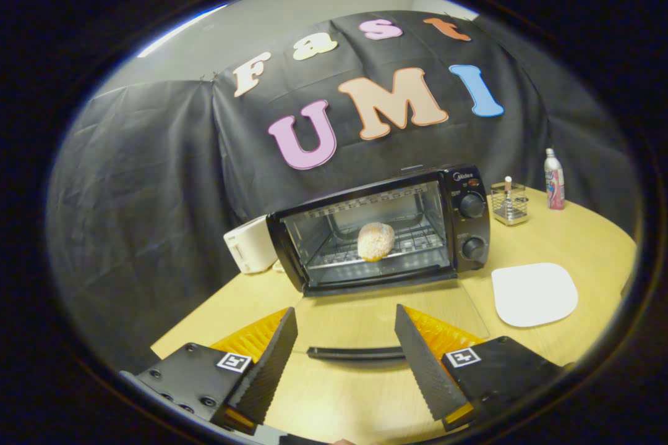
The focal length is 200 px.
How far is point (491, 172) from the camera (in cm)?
60.9
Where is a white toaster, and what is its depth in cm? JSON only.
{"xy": [250, 245], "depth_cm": 55.5}
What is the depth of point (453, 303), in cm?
24.9
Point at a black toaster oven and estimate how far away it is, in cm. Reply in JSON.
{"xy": [469, 216], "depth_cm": 23.9}
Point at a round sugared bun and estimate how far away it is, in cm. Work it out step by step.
Location: (375, 240)
Edges: (357, 241), (394, 241)
Apparent size = 394 - 357 = 37 px
True size ≈ 5.5 cm
Depth = focal length * true size / apparent size = 200 * 5.5 / 37 = 29.7 cm
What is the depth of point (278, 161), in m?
0.816
